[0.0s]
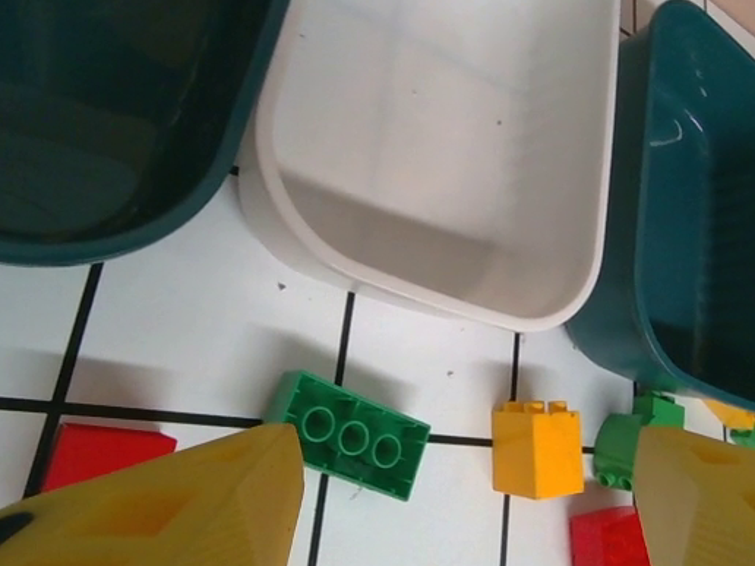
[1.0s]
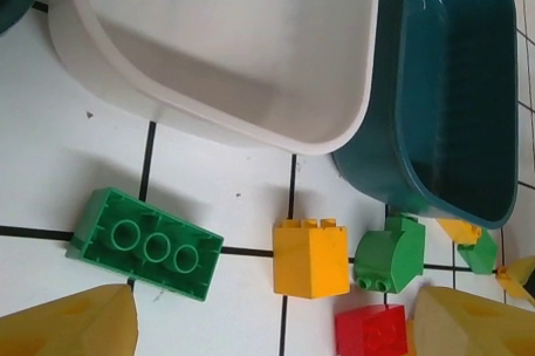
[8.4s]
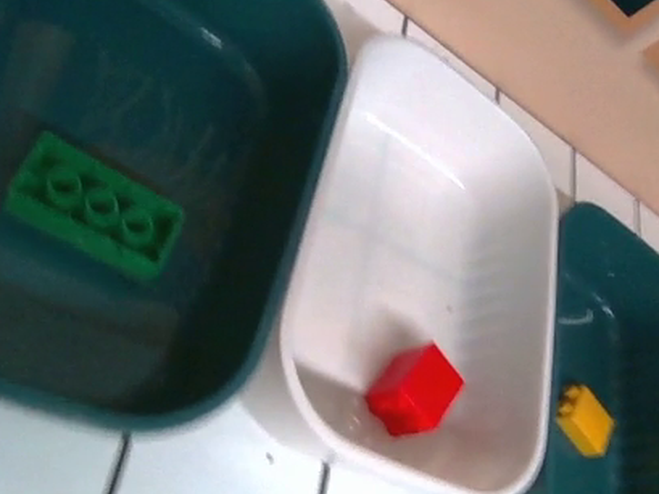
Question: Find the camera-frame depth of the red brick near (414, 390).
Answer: Roughly 0.332 m.

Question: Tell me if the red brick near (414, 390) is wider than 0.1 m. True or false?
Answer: false

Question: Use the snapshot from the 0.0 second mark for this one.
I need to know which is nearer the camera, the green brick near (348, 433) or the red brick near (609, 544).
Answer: Closer: the green brick

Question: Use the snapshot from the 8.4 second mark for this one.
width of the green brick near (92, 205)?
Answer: About 0.036 m, judging by the image.

